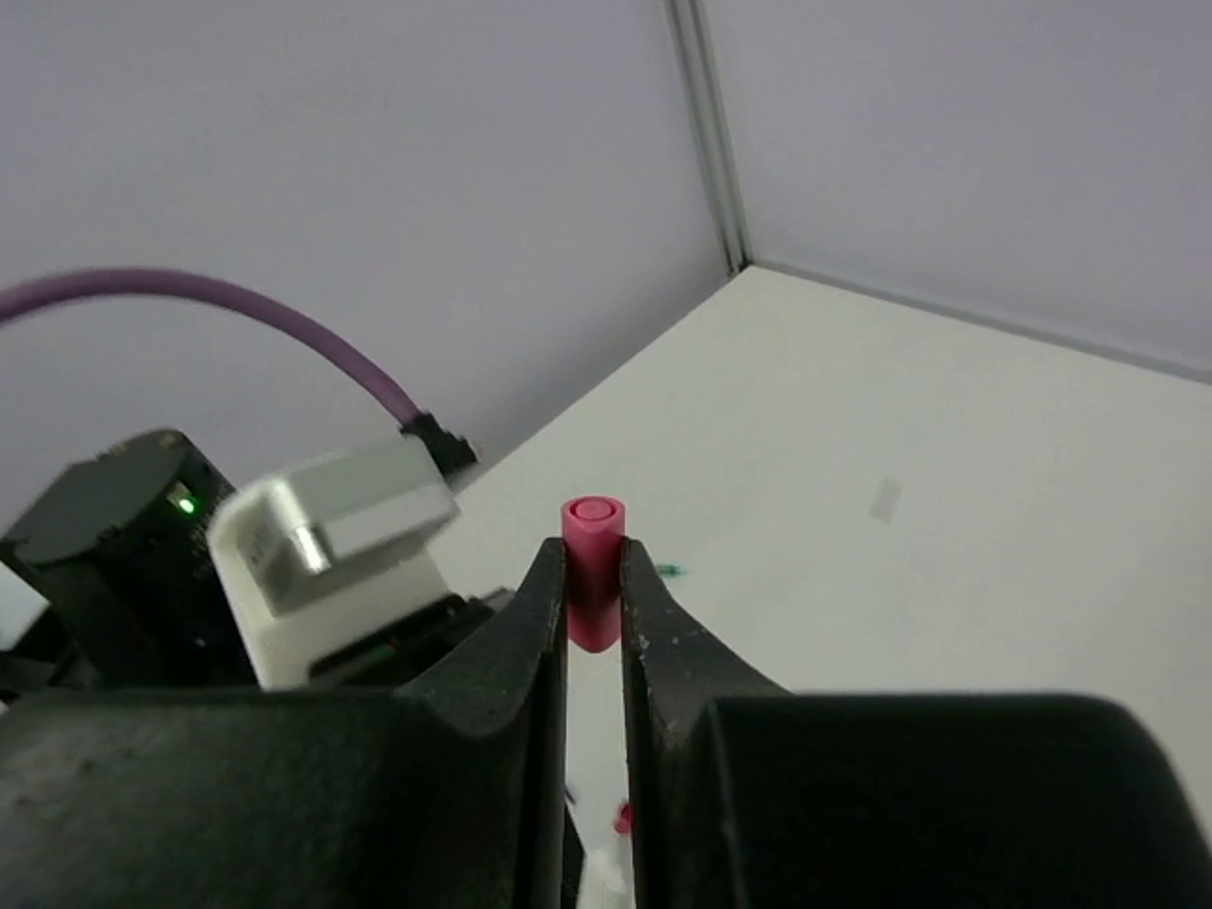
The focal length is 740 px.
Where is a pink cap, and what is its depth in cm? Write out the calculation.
Location: (591, 521)
Endpoints: (592, 497), (592, 652)
Span in the image = 652 - 497 = 155 px
Real span ~ 3.0 cm
Distance from the camera = focal length * real span / span in the image = 740 * 3.0 / 155 = 14.3 cm
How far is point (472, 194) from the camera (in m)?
0.74
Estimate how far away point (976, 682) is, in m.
0.49
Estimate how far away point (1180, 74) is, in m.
0.52
